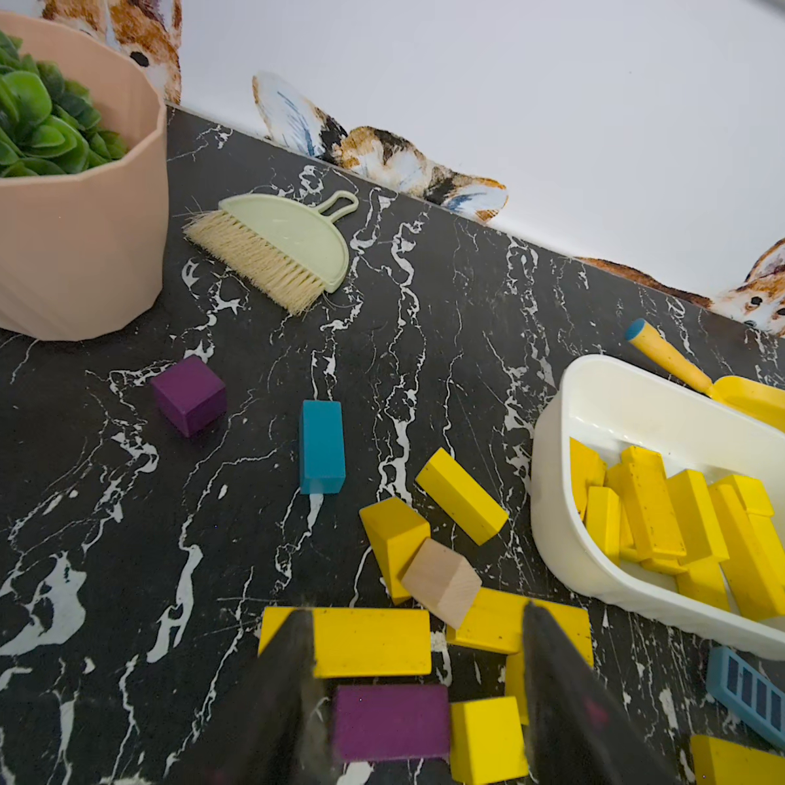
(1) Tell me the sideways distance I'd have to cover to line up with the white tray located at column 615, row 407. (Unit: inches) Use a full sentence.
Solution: I need to move sideways to line up with the white tray located at column 615, row 407, and the move is 6 in right.
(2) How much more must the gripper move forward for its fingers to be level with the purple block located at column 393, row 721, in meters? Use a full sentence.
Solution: Moving straight along its axis, the tool tip reaches the level of the purple block located at column 393, row 721 after 0.06 m.
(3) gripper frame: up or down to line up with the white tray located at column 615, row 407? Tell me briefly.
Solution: It's down.
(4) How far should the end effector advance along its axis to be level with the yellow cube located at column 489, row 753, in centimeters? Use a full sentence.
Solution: The approach-axis offset between the TCP and the yellow cube located at column 489, row 753 is 5 cm.
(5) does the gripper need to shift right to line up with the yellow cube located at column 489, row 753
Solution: yes
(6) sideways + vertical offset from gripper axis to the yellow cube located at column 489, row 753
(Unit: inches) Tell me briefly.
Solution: Move 1 in right and 6 in down.
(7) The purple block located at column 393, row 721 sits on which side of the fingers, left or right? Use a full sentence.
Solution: With the gripper as reference, the purple block located at column 393, row 721 sits to the left.
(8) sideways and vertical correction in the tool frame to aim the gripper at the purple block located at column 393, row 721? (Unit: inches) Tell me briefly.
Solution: You'd move 1 in left and 6 in down.
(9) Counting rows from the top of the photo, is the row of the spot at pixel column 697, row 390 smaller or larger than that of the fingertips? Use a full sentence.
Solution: The row number is smaller for the spot at pixel column 697, row 390.
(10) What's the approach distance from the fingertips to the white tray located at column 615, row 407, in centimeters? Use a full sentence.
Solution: Depth-wise, along the approach, the white tray located at column 615, row 407 lies in front of the fingers by 25 cm.
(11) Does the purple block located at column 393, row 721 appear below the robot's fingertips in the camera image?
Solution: Yes.
